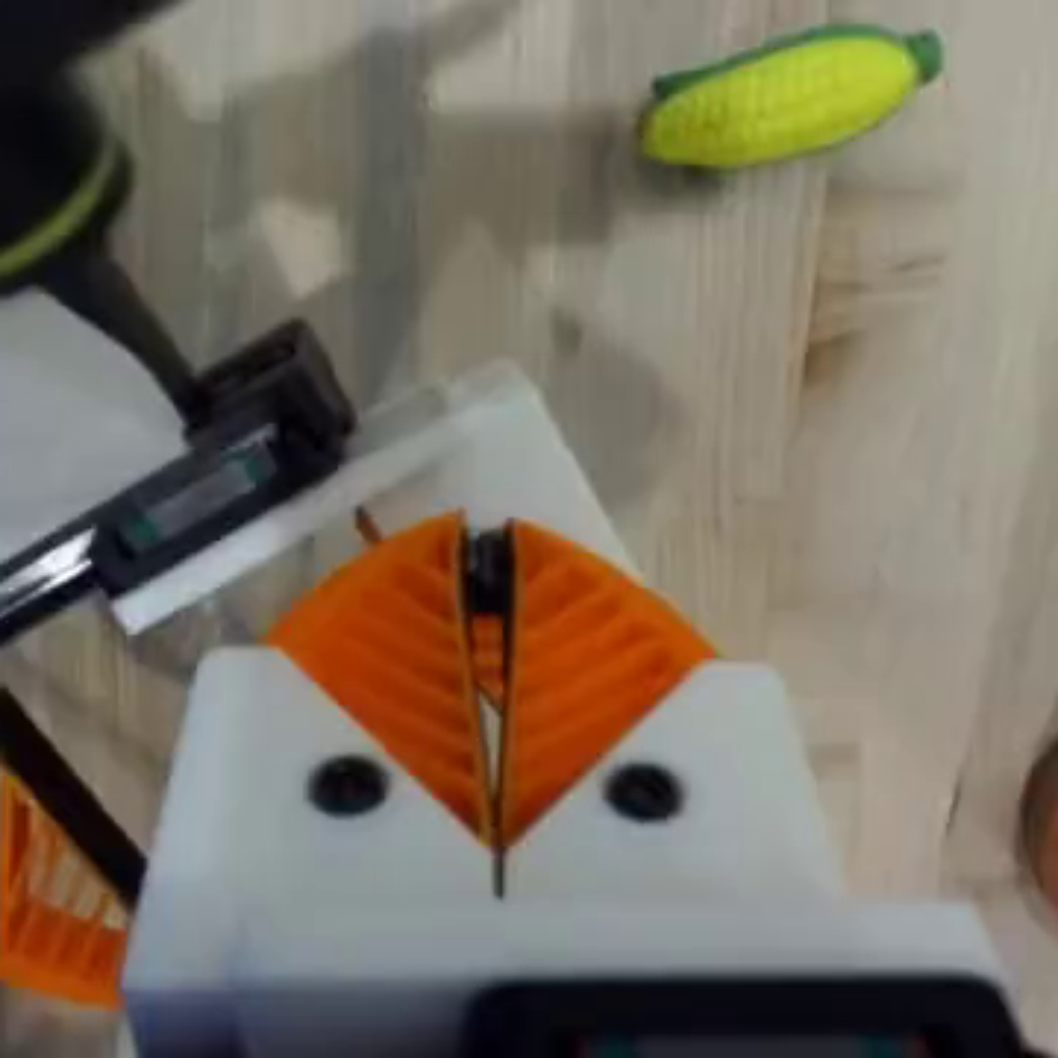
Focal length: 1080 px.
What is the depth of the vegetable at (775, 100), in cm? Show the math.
Real size ≈ 9.5 cm
Endpoints: (638, 137), (945, 55)
Size in pixels = √((945 - 638)² + (137 - 55)²) = 318 px
Depth = focal length · real size / size in pixels = 1080 · 9.5 / 318 = 32.3 cm
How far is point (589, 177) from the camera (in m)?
0.359
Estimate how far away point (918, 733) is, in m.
0.433
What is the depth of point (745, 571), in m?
0.407
